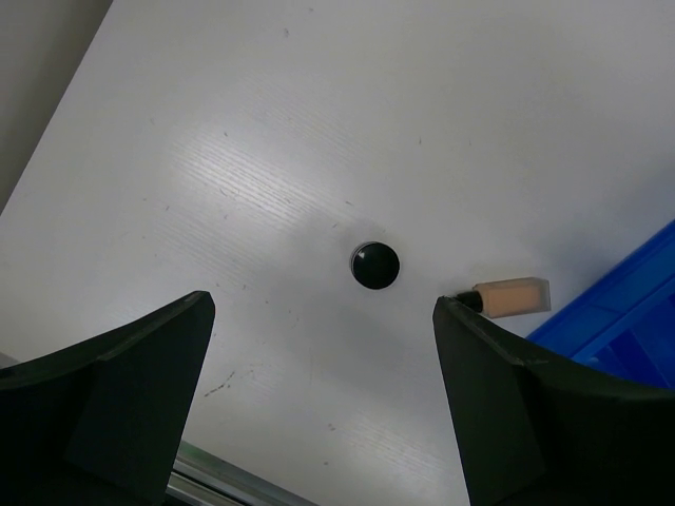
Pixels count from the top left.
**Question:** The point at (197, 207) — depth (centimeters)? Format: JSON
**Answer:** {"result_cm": 40.9}

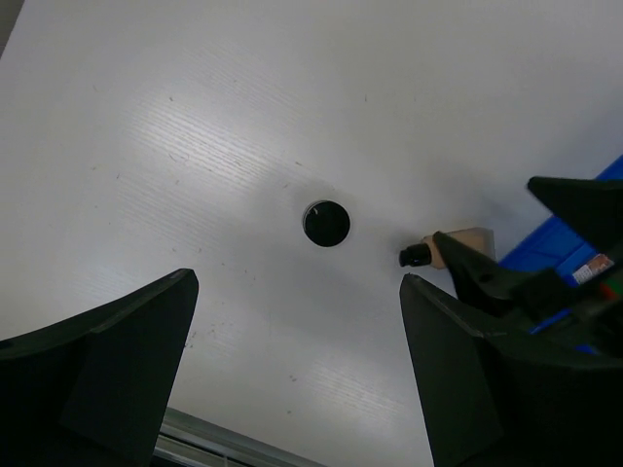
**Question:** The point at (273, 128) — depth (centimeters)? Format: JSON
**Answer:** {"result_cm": 38.6}

